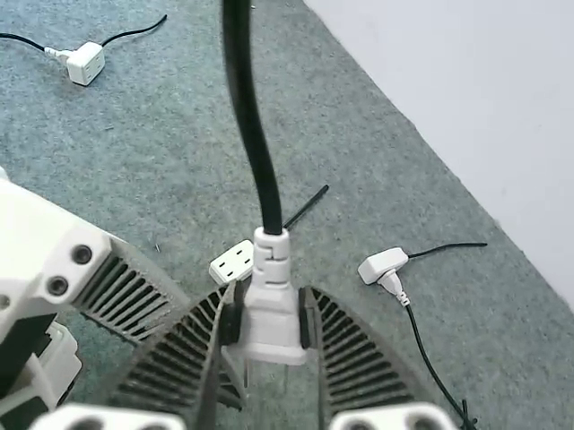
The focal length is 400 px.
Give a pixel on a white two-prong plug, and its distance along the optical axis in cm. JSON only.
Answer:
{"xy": [270, 315], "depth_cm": 12.5}

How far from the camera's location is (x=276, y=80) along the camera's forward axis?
0.556 metres

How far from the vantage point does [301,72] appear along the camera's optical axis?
577 millimetres

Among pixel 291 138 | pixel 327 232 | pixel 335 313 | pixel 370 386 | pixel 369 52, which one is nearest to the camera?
pixel 370 386

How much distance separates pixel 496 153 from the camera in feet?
1.651

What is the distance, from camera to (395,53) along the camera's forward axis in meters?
0.576

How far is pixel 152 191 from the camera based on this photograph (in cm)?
42.4

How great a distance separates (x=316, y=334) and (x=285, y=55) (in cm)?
54.8

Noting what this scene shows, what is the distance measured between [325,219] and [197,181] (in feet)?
0.486

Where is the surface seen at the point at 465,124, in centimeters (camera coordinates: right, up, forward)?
(21.9, 11.7, 52.4)

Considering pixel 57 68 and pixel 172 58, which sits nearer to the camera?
pixel 57 68

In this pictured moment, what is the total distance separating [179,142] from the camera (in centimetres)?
46.2

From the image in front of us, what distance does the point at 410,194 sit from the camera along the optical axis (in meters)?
0.514

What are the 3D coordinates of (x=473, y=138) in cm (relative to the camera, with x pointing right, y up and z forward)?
(22.7, 10.0, 52.2)

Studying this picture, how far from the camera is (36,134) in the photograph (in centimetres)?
42.2

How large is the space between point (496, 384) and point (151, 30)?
592 mm

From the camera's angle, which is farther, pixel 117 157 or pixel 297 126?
pixel 297 126

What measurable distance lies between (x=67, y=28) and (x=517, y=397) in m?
0.669
